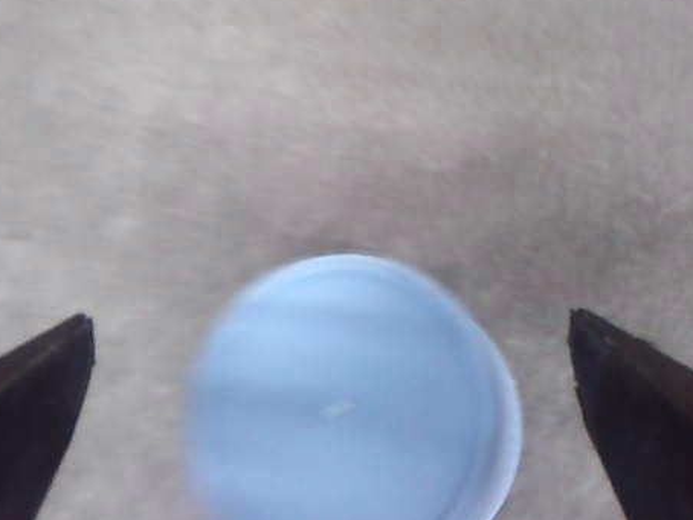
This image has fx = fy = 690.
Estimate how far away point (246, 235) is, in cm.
24.9
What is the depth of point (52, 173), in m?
0.269
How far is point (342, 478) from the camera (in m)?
0.118
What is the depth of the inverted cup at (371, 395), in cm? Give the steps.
Physical span ≈ 6.0 cm
Edges: (185, 395), (518, 395)
Span in the image = 518 − 185 = 333 px
Distance from the camera = focal length × physical span ÷ span in the image = 690 × 6.0 ÷ 333 = 12.4 cm
